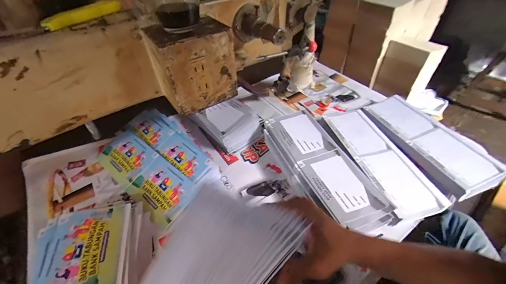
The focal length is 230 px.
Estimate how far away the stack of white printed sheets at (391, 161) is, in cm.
54.7
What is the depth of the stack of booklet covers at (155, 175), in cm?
55.6
